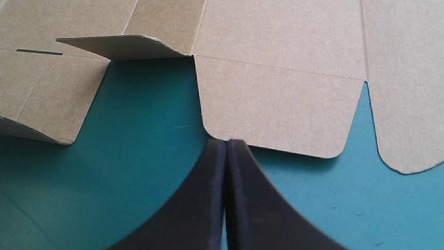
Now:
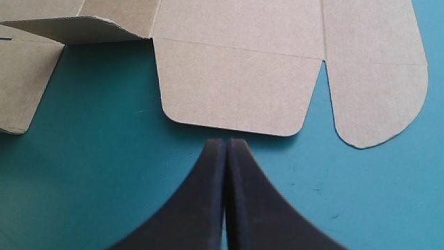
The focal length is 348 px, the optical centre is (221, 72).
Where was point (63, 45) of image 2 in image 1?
[109, 60]
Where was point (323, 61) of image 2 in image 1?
[365, 82]
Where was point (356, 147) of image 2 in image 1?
[401, 173]
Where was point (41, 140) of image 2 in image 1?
[87, 152]
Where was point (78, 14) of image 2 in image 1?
[123, 31]
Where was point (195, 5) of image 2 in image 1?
[235, 23]
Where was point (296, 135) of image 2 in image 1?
[338, 158]
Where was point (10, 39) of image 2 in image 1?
[61, 53]
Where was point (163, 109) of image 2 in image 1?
[204, 125]
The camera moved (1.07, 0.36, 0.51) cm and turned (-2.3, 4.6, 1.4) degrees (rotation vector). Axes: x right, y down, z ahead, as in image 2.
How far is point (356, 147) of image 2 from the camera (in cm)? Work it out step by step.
Same point in image 1: (401, 173)
Lens distortion: small
Without the rotation = (401, 173) rotated by (2.3, -4.6, -1.4) degrees = (367, 151)
Shift in x = 367 - 356 = 11 px
Pixels from centre = 367 - 221 = 146 px
Depth = (focal length * move right - pixels from centre * move ahead) / shift = (348 * 1.07 - 146 * 0.51) / 11 = (372.36 - 74.46) / 11 = 297.9 / 11 = 27.1 cm
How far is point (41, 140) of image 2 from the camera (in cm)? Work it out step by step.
Same point in image 1: (87, 152)
Lens distortion: small
Without the rotation = (87, 152) rotated by (2.3, -4.6, -1.4) degrees = (57, 144)
Shift in x = 57 - 41 = 16 px
Pixels from centre = 57 - 221 = -164 px
Depth = (focal length * move right - pixels from centre * move ahead) / shift = (348 * 1.07 - (-164) * 0.51) / 16 = (372.36 - (-83.64)) / 16 = 456 / 16 = 28.5 cm
